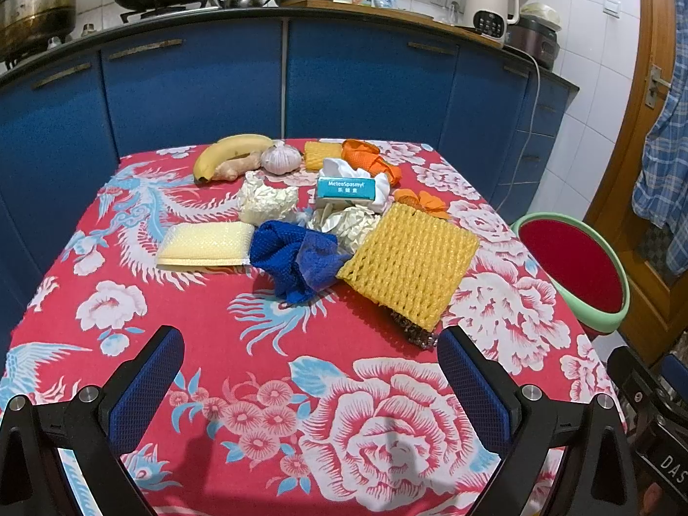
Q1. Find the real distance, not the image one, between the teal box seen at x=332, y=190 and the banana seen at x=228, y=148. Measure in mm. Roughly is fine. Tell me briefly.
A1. Best guess: 236 millimetres.

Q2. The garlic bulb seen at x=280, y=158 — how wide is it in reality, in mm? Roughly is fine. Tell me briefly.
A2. Looks like 49 millimetres.

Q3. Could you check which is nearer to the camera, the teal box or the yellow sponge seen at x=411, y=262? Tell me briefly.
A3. Should be the yellow sponge.

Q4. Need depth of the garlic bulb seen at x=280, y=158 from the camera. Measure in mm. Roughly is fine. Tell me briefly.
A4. 387 millimetres from the camera.

